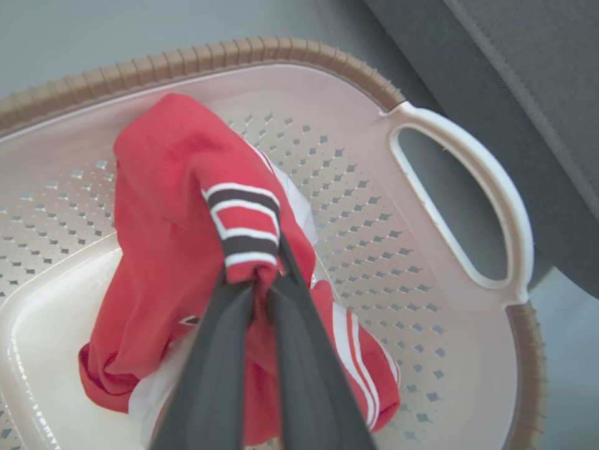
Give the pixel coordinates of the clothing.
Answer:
(163, 205)

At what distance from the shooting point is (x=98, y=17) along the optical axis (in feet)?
0.877

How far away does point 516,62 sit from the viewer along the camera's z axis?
24.2 cm

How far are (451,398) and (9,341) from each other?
283mm

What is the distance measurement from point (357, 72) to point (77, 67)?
0.261 metres

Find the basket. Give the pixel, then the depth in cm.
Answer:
(119, 75), 11.4 cm

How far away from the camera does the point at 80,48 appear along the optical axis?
0.256 metres

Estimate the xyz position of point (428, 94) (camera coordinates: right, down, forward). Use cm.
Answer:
(16.3, -16.4, 39.3)

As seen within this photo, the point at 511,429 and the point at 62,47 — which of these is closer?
the point at 511,429

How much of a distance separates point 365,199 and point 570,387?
1.234ft

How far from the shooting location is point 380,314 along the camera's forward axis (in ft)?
0.750

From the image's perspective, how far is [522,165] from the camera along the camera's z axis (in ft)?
0.957

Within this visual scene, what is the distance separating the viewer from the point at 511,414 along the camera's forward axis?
0.484 ft

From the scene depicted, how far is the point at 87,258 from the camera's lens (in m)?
0.215

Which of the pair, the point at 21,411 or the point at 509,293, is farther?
the point at 21,411

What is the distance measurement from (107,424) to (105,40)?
33.1cm

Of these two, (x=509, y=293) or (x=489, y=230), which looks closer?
(x=509, y=293)

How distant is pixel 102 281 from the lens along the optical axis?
0.716ft

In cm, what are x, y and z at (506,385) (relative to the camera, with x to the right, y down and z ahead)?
(9.9, 7.7, 15.5)
